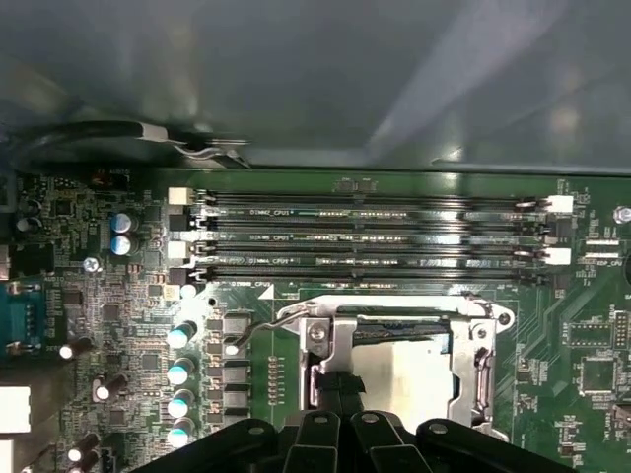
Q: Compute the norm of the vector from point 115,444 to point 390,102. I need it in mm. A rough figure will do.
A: A straight line from point 115,444 to point 390,102 would be 177 mm long.
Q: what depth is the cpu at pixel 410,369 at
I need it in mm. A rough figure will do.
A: The distance from the camera to the cpu at pixel 410,369 is 166 mm.
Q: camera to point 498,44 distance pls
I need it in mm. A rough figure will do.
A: The photo places point 498,44 at a depth of 60 mm.
